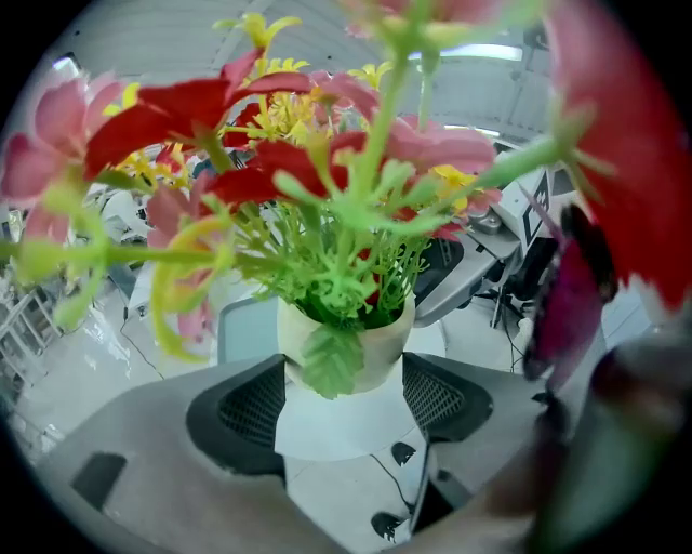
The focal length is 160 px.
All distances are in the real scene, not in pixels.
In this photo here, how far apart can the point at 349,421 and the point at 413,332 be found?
209mm

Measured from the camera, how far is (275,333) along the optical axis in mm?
303

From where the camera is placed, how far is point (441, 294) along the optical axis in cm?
10.3

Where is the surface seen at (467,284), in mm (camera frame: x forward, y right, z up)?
(98, 83, -6)

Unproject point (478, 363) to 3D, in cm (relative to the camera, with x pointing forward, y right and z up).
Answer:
(89.1, 93.4, -62.3)

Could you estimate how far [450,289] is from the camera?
0.101 m

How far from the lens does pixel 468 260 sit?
10.5 cm

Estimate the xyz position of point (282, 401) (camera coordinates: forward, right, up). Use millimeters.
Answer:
(78, -37, -74)

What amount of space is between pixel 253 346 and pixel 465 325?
5.109 feet

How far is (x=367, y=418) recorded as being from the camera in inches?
7.22

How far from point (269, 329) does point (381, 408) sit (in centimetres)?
25.3

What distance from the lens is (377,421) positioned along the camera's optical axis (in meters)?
0.179

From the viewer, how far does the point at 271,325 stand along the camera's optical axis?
322mm

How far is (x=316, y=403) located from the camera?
20.0cm

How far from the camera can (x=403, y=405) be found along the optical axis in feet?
0.646

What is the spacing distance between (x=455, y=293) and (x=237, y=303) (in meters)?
0.435

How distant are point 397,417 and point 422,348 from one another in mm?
137

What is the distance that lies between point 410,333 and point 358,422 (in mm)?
196
